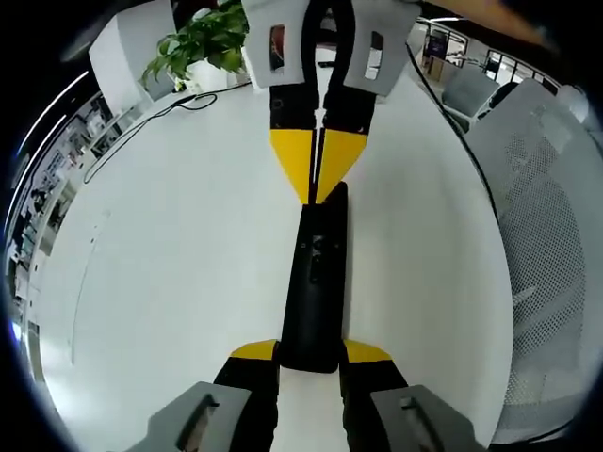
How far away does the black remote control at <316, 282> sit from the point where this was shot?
5.1 inches
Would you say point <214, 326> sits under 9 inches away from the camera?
Yes
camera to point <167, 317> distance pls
5.3 inches
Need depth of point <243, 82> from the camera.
16.3 inches
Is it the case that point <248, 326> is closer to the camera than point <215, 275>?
Yes
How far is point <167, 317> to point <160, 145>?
14.2 inches
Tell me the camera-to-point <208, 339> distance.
5.1 inches
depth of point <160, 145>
11.3 inches
